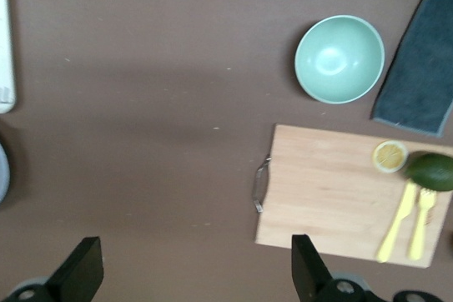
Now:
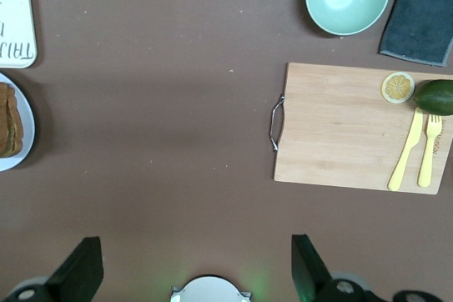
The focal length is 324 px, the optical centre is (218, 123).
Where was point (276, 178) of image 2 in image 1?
[258, 241]
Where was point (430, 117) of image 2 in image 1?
[423, 189]
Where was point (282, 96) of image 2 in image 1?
[268, 157]
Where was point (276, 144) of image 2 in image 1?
[260, 206]
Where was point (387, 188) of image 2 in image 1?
[376, 258]
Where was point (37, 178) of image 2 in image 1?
[9, 224]
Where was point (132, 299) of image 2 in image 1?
out of view
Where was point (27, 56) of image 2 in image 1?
[5, 100]
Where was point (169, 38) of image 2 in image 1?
[153, 92]
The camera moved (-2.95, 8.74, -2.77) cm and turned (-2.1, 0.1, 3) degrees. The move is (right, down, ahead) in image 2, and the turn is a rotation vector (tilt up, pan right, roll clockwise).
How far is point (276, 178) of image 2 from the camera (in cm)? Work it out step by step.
Same point in image 1: (258, 241)
Lens distortion: small
With the camera's turn undone = (258, 241) rotated by (2.1, -0.1, -3) degrees = (263, 226)
Parallax in y = 226 − 178 = 48 px
Pixels from centre = 226 − 123 = 103 px
Depth = (focal length × move down − pixels from centre × move ahead) ÷ parallax = (324 × 8.74 − 103 × (-2.77)) ÷ 48 = (2831.76 − (-285.31)) ÷ 48 = 3117.07 ÷ 48 = 64.9 cm
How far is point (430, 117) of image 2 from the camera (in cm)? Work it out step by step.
Same point in image 1: (423, 189)
Lens distortion: small
With the camera's turn undone = (423, 189) rotated by (2.1, -0.1, -3) degrees = (424, 166)
Parallax in y = 166 − 117 = 49 px
Pixels from centre = 166 − 123 = 43 px
Depth = (focal length × move down − pixels from centre × move ahead) ÷ parallax = (324 × 8.74 − 43 × (-2.77)) ÷ 49 = (2831.76 − (-119.11)) ÷ 49 = 2950.87 ÷ 49 = 60.2 cm
